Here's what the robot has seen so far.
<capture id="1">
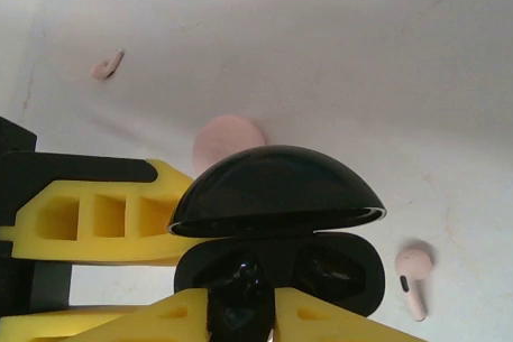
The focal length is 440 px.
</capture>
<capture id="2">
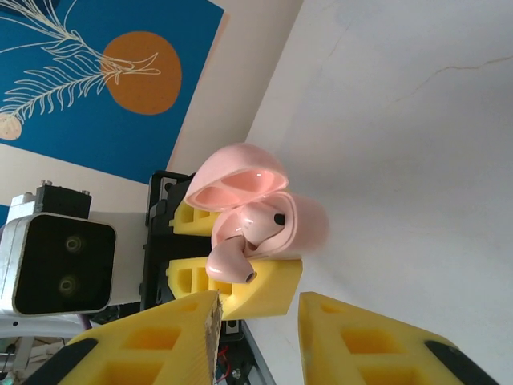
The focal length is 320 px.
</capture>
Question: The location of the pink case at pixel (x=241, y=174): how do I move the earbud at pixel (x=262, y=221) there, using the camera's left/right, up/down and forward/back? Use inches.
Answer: left by 0.3, up by 0.6, forward by 0.3

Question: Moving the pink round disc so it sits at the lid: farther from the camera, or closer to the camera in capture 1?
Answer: closer

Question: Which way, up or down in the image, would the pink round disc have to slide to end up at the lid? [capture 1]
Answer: down

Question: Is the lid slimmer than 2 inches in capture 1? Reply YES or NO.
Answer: YES.

